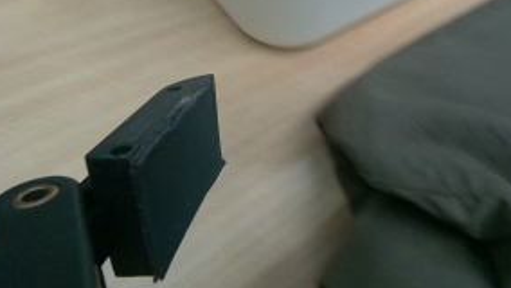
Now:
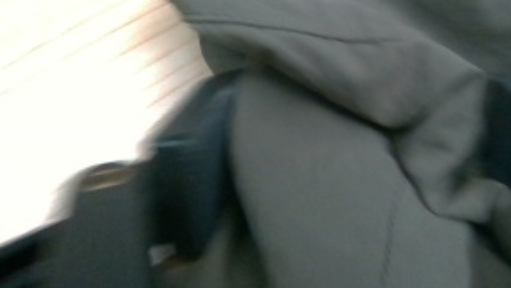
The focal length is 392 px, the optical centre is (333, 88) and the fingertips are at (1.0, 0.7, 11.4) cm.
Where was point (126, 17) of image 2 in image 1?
[265, 146]
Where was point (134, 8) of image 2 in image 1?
[272, 139]
